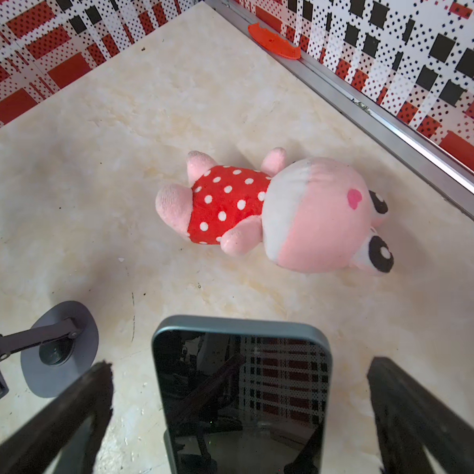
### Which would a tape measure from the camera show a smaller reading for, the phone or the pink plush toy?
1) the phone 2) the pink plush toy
1

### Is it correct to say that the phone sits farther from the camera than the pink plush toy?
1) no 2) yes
1

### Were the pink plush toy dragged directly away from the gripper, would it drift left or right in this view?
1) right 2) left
1

